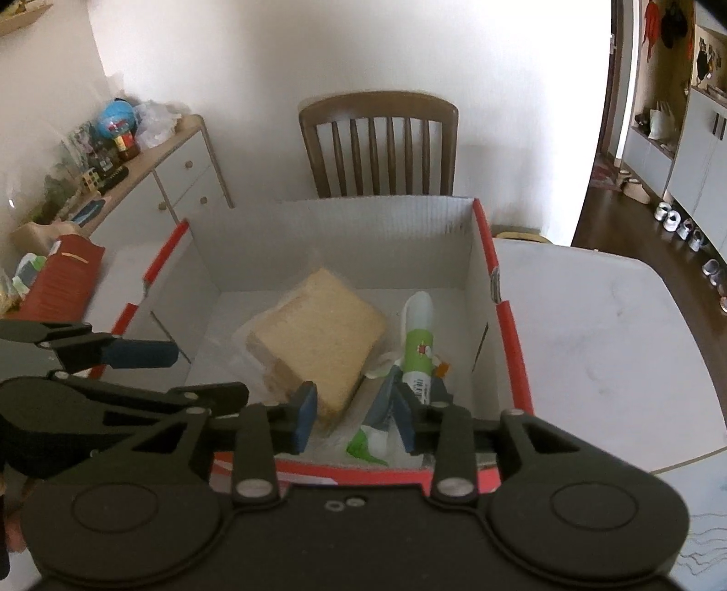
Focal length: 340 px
Identify whichever of the spot seen at <171, 181> and the wooden chair seen at <382, 144> lies farther from the camera.
the wooden chair

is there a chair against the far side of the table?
Yes, there's a wooden chair on the far side of the table.

For this photo, is the white cardboard box seen at <327, 240> or the point at <545, 399> closer to the camera?
the point at <545, 399>

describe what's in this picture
A black gripper is in front of an open white box with red edges on a white table, holding a tan block-shaped item and a white-and-green tube, with a wooden chair, a cabinet and a hallway with shoes behind.

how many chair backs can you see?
There is one chair back in view.

